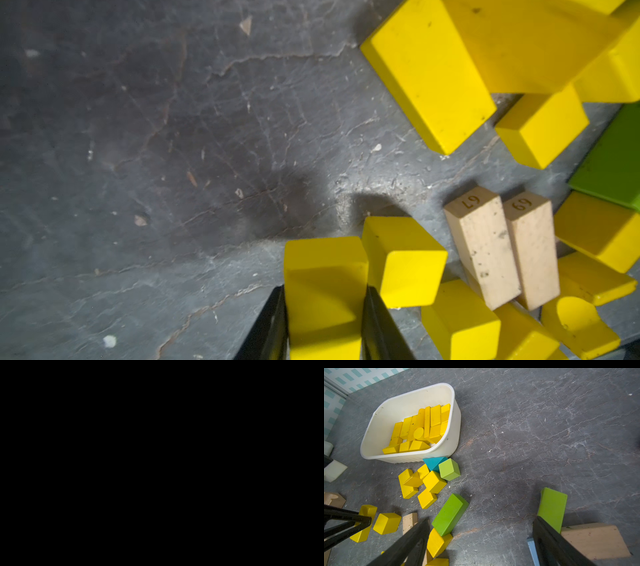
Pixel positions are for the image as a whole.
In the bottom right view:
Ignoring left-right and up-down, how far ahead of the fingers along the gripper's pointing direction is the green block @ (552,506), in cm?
4.9
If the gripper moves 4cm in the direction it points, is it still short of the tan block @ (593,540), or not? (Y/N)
N.
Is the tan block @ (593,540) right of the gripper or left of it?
right
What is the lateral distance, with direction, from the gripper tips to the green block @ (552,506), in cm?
right by 9.9
